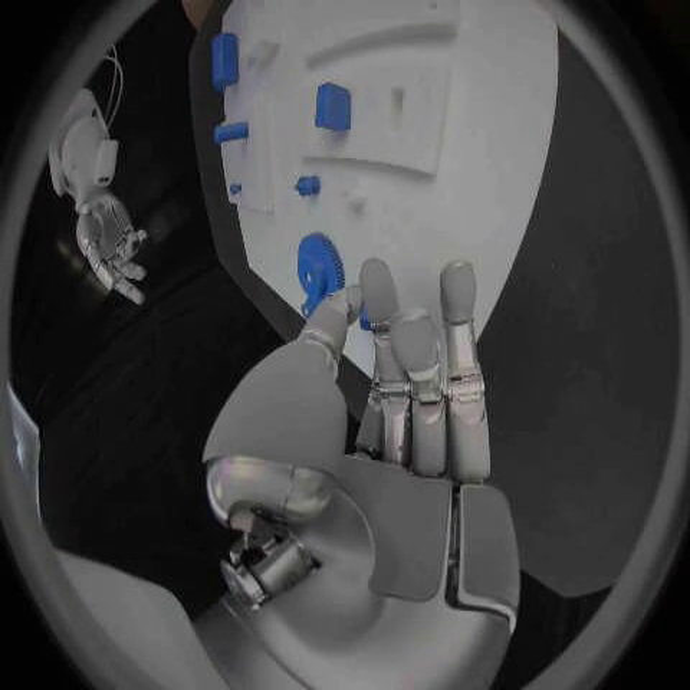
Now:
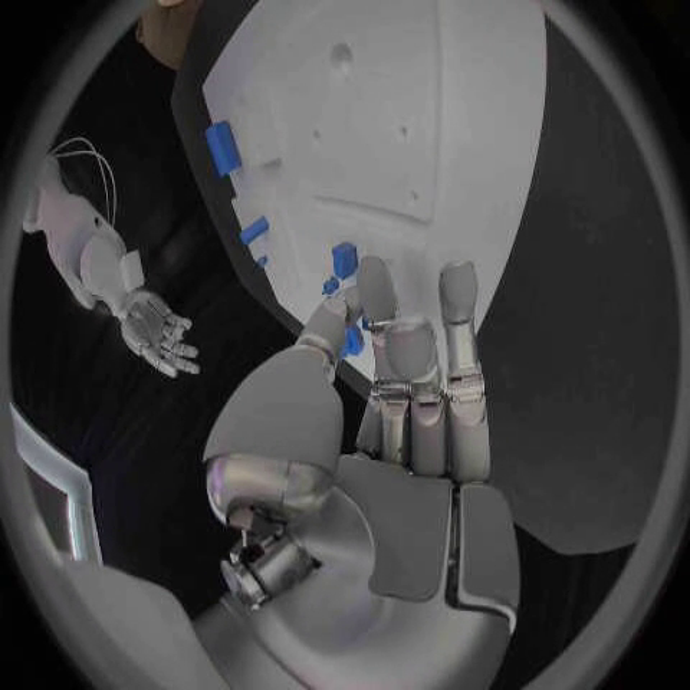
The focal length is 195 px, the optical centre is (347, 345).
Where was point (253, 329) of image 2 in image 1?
[223, 320]
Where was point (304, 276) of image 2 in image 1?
[276, 198]
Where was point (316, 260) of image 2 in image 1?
[295, 161]
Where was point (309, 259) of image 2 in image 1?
[287, 164]
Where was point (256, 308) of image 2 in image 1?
[230, 299]
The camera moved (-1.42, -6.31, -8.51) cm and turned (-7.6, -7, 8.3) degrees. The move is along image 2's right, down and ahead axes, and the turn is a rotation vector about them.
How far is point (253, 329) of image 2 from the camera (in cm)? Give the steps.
Same point in image 1: (223, 320)
Lens distortion: too large to triangulate
Depth by eye: about 95.1 cm
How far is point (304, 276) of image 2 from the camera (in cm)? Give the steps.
Same point in image 1: (276, 198)
Lens distortion: too large to triangulate
Depth by eye: about 25.4 cm
